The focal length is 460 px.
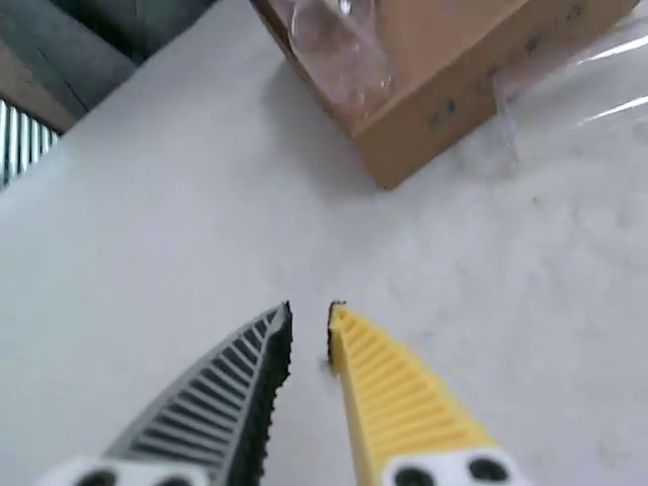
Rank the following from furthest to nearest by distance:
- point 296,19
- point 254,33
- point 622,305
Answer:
point 254,33 → point 296,19 → point 622,305

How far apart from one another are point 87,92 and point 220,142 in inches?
8.85

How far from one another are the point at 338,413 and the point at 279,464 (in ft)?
0.129

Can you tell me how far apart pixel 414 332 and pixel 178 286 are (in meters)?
0.166

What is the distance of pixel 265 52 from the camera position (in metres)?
0.352

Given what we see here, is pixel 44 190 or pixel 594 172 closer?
pixel 594 172

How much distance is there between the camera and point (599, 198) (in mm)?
197

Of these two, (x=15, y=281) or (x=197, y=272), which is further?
(x=15, y=281)

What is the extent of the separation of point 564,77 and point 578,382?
145 millimetres

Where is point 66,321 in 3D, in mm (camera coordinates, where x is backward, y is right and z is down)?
(-349, -197, 58)

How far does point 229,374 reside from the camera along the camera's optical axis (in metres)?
0.100

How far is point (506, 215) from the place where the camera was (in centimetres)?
21.4

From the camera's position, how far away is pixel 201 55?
0.393 m

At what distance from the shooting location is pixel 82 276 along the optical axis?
359mm

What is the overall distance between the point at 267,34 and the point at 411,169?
191 mm

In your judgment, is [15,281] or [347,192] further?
[15,281]

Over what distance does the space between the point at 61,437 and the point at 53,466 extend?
0.69 inches

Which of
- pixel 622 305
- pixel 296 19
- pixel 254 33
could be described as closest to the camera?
pixel 622 305

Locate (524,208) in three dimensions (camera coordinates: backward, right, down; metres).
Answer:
(-0.211, 0.092, -0.017)

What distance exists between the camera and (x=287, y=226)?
0.277m

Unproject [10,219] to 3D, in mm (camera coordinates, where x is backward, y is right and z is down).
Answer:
(-454, -312, -26)

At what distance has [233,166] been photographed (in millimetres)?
321

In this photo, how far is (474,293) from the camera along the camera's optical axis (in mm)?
209
